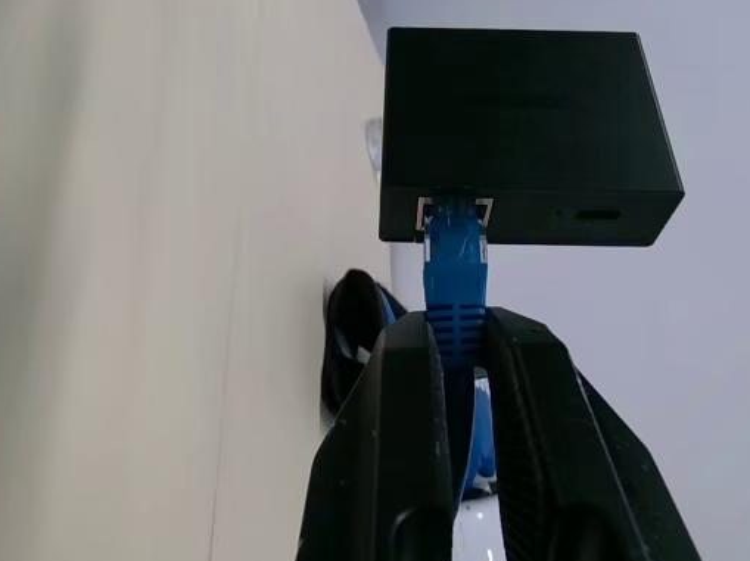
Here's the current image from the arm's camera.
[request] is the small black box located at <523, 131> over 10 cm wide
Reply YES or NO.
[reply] NO
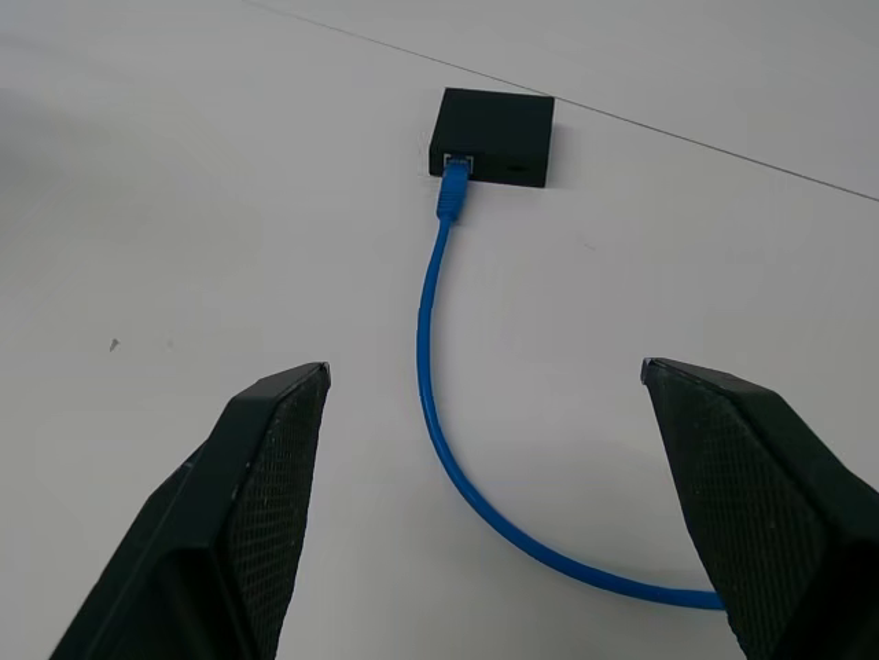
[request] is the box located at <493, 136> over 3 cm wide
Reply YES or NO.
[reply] YES
